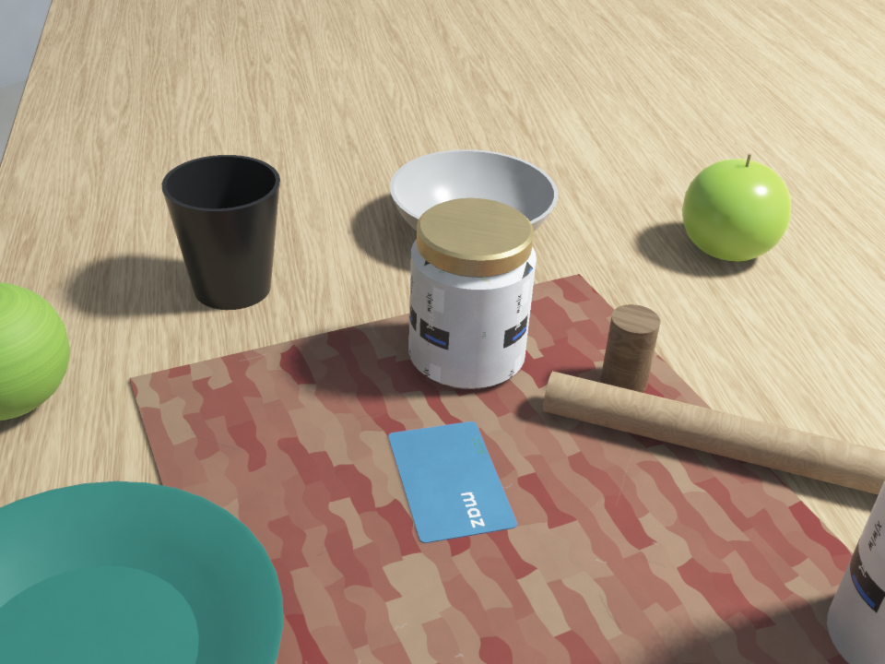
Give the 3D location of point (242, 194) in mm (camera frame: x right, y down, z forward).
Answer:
(-140, -96, 696)

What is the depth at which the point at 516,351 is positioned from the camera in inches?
24.34

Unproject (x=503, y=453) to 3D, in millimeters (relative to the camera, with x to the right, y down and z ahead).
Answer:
(36, 71, 581)

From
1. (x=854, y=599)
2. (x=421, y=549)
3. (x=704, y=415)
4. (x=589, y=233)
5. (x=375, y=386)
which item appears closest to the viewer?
(x=854, y=599)

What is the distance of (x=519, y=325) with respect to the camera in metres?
0.606

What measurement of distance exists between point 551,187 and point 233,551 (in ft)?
1.305

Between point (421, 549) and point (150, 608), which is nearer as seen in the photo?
point (150, 608)

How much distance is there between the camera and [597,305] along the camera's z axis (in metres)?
0.704

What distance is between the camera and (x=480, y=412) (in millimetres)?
609

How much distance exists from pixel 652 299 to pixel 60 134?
1.775 ft

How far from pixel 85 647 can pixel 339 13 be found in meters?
0.867

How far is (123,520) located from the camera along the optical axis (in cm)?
51.0

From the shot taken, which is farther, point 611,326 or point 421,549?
point 611,326

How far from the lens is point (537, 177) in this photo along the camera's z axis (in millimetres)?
786

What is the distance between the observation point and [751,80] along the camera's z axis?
1.046m

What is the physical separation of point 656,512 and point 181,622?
257 mm

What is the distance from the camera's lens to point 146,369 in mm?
632
